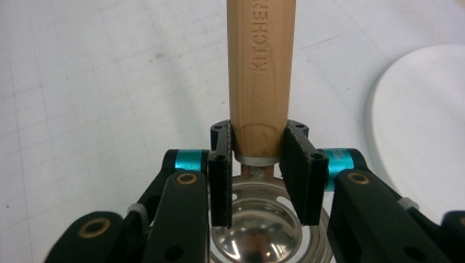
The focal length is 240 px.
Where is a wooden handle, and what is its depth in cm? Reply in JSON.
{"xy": [260, 19], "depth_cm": 8.6}
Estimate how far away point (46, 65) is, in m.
0.23
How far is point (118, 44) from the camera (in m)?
0.25
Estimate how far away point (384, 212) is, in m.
0.06
